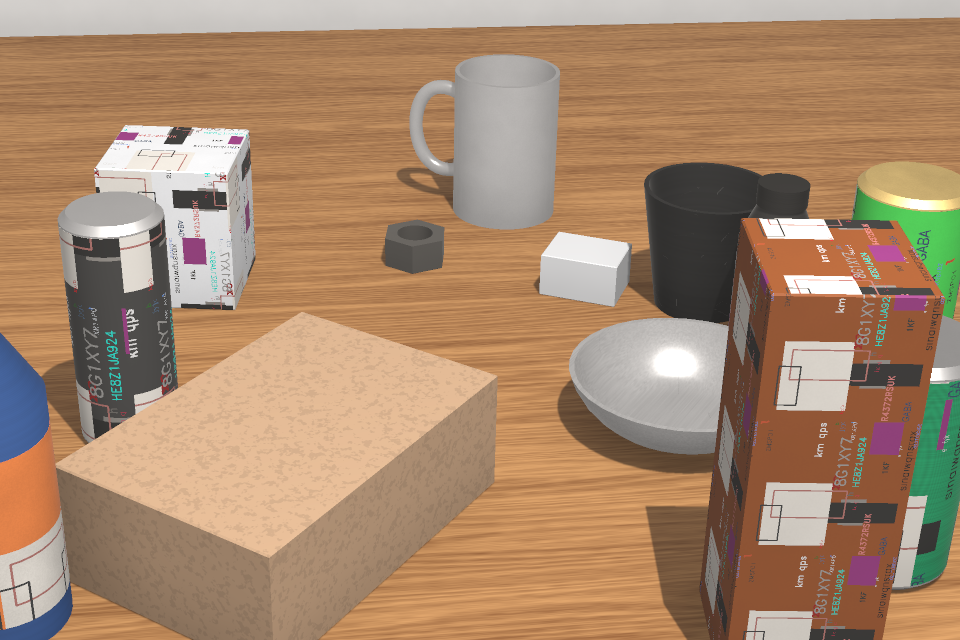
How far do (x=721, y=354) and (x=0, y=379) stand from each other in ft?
1.407

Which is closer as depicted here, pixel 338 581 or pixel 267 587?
pixel 267 587

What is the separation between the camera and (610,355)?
2.898 feet

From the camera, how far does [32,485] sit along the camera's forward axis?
2.120 feet

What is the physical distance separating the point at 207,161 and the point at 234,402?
248mm

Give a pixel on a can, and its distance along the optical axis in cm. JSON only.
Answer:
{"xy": [117, 306], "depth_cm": 77.2}

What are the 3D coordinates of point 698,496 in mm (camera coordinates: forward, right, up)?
(795, 114, -92)

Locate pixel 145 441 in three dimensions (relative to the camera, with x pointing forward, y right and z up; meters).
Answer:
(0.708, -0.156, -0.057)

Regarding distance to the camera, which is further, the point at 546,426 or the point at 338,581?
the point at 546,426

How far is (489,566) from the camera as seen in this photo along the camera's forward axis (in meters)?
0.737

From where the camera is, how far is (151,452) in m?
0.700

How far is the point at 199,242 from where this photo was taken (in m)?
0.947

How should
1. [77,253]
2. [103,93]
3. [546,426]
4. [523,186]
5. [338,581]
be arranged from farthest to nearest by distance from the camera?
1. [103,93]
2. [523,186]
3. [546,426]
4. [77,253]
5. [338,581]

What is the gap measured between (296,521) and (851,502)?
23.3 cm

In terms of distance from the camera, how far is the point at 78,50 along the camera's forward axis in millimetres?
1428

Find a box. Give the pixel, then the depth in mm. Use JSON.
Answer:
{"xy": [278, 483], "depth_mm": 680}

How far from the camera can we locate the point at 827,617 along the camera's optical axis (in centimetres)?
64.2

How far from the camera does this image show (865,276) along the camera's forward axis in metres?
0.586

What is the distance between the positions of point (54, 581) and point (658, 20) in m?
1.036
